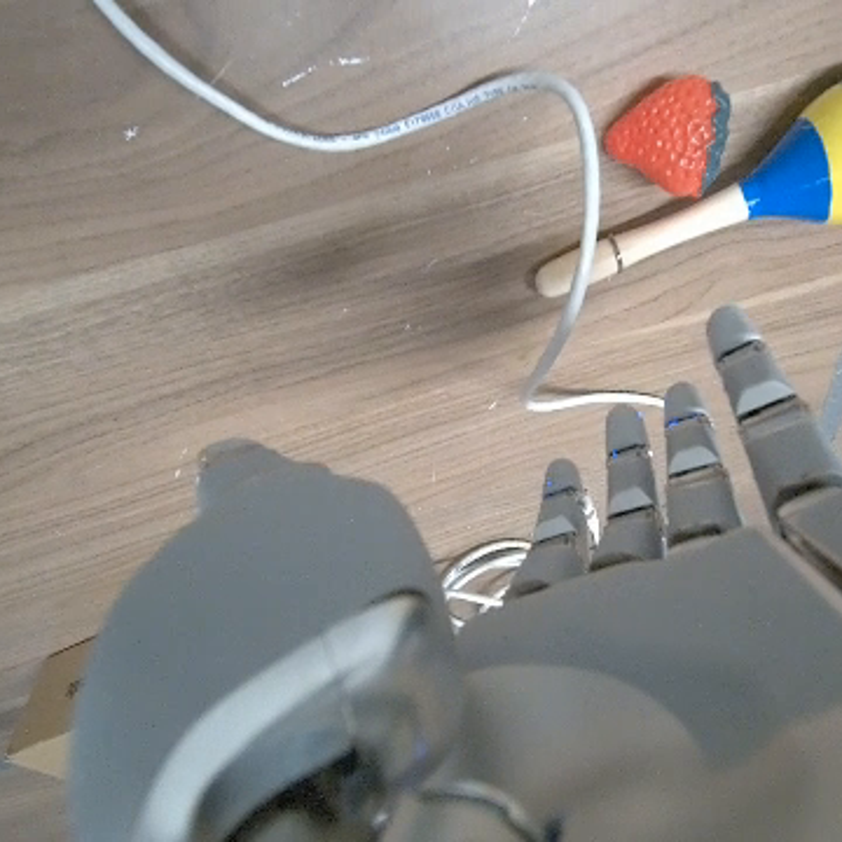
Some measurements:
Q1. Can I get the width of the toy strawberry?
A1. 4.3 cm

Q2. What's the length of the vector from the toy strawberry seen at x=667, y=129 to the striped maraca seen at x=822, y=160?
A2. 6.9 cm

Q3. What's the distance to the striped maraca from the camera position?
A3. 22.2 cm

